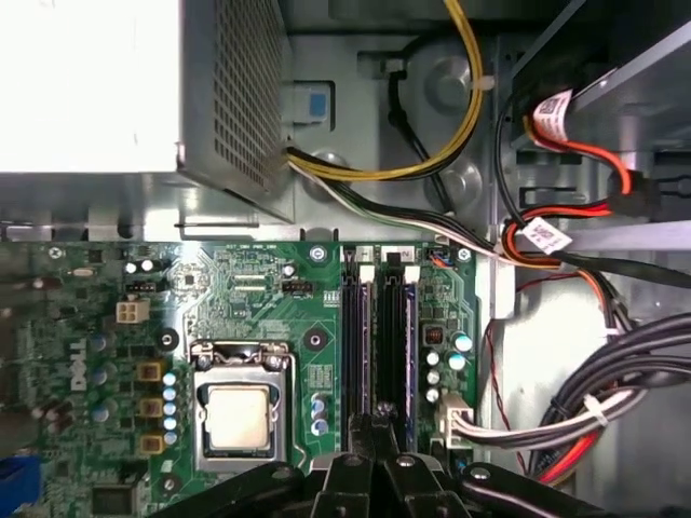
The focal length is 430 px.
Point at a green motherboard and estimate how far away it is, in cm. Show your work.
Location: (186, 364)
Endpoints: (19, 380), (476, 374)
Size in pixels = √((476 - 19)² + (380 - 374)²) = 457 px
True size ≈ 23.3 cm
Depth = focal length × true size / size in pixels = 430 × 23.3 / 457 = 21.9 cm
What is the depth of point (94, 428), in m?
0.217
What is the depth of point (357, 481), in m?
0.096
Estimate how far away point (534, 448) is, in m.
0.166
